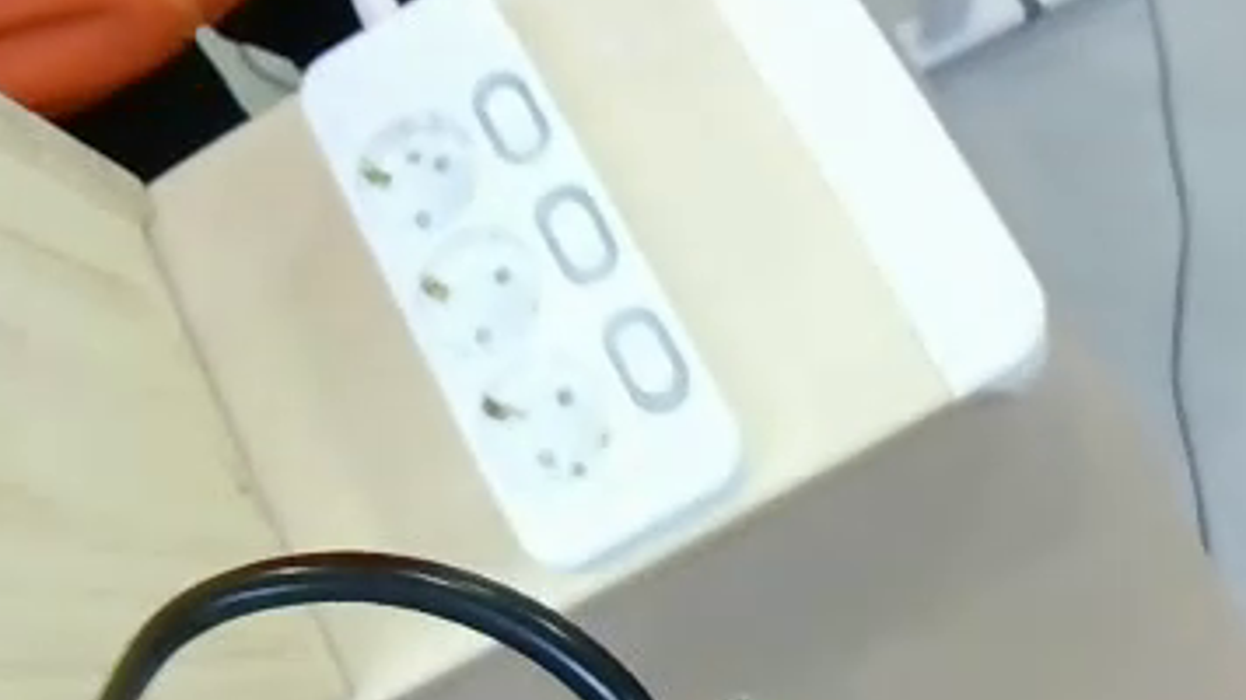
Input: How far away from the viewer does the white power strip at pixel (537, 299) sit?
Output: about 35.7 centimetres
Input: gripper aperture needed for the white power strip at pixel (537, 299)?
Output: about 6.7 centimetres
